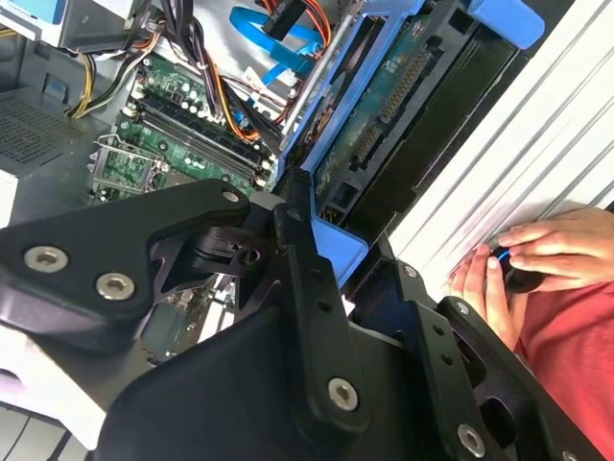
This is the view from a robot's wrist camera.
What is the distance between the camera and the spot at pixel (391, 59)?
123 mm.
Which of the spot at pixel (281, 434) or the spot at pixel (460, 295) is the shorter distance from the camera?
The spot at pixel (281, 434).
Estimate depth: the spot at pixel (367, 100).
128 mm.
